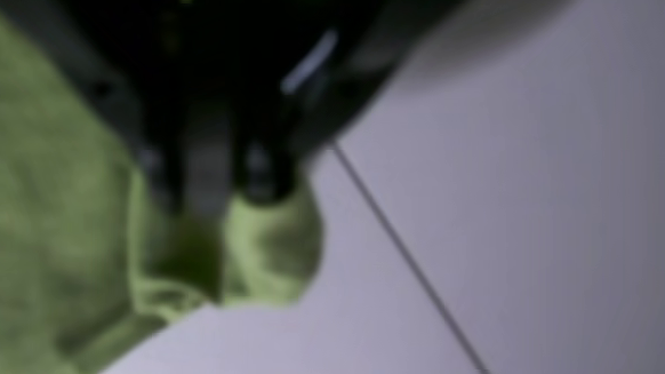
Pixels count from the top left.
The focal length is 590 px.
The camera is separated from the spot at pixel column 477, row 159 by 159 millimetres.
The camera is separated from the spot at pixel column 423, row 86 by 157 millimetres.
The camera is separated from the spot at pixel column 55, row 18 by 66 millimetres.
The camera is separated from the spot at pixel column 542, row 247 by 163 millimetres.
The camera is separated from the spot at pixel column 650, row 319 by 164 millimetres.
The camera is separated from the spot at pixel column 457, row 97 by 156 millimetres.
